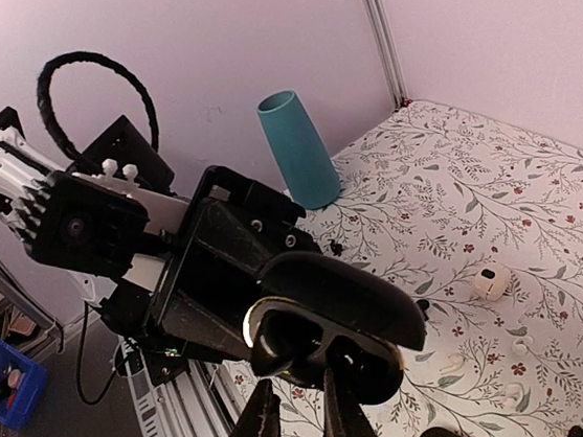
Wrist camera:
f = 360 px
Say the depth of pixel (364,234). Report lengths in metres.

0.577 metres

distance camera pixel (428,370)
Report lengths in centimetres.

37.6 centimetres

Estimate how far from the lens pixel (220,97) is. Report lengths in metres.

0.675 metres

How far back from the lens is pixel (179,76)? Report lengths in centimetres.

61.7 centimetres

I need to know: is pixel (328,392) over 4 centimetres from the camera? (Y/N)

Y

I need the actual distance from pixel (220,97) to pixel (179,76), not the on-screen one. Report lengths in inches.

3.7 inches

